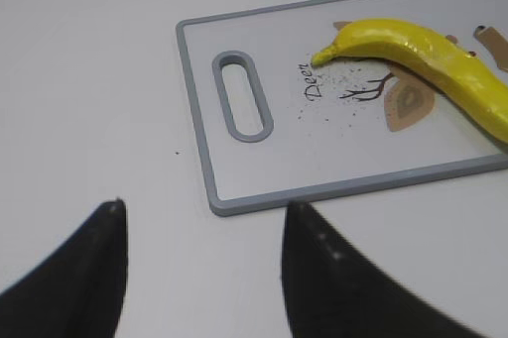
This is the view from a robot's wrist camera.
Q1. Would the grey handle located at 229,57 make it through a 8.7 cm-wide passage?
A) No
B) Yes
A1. B) Yes

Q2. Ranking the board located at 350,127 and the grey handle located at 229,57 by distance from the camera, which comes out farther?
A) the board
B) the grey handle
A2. B) the grey handle

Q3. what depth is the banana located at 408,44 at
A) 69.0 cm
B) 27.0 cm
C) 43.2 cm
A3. C) 43.2 cm

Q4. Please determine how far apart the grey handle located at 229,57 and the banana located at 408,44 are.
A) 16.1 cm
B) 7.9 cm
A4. A) 16.1 cm

